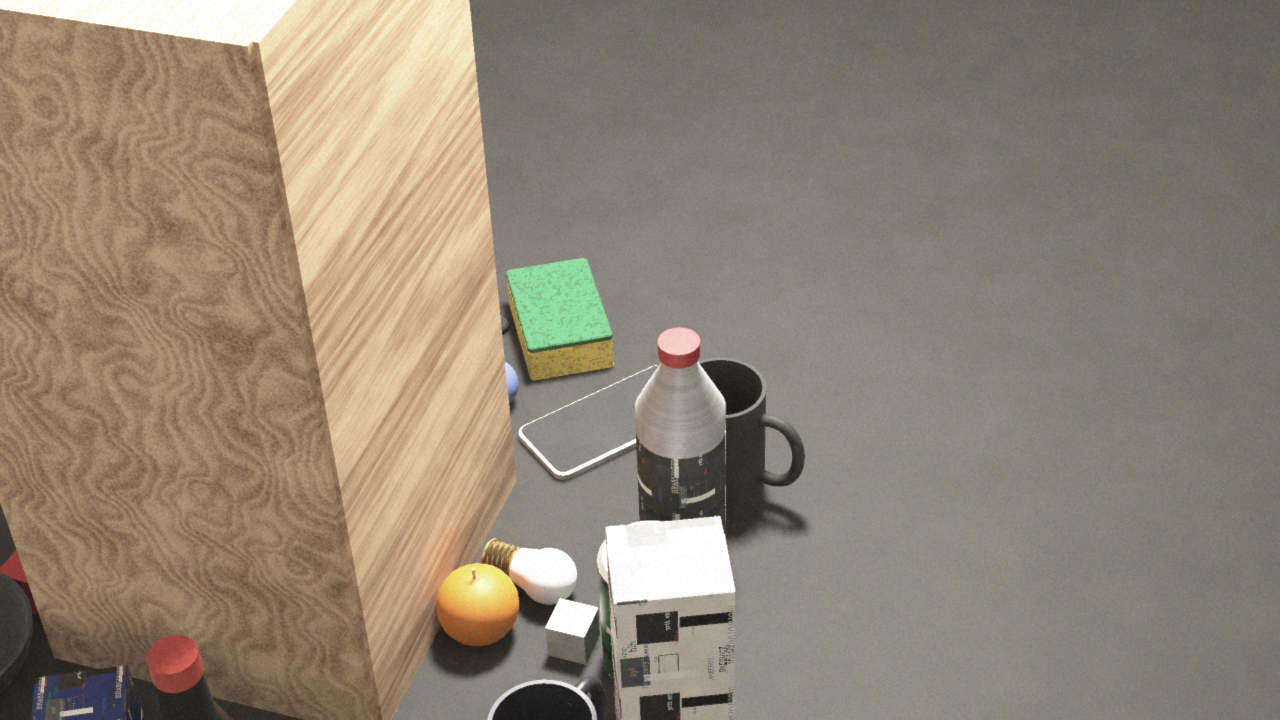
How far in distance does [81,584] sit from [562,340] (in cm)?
46.4

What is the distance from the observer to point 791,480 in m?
1.499

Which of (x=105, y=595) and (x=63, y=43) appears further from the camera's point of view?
(x=105, y=595)

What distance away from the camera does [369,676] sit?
1.327 m

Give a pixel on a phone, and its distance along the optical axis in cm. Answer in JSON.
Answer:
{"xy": [587, 429], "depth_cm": 159.1}

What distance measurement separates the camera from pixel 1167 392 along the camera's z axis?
1617mm

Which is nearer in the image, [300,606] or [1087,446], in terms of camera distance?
[300,606]

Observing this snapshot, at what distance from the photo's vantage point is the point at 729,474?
1493 millimetres

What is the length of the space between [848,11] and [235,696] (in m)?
1.086

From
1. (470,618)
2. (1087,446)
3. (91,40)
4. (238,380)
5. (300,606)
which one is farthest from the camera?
(1087,446)

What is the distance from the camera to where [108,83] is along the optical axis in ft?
3.416

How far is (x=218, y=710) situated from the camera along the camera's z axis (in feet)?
3.820

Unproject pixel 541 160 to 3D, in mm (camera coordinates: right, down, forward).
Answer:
(-98, -198, 1904)

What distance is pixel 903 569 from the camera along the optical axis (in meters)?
1.472

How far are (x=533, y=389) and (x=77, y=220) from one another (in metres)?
0.586

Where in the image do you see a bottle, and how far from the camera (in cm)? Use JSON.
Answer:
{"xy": [680, 436], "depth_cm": 137.9}

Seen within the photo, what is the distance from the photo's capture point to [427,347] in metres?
1.312

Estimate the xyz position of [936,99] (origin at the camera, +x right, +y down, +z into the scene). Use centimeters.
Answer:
(30.4, -26.7, 196.7)

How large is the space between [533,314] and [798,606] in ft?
1.234
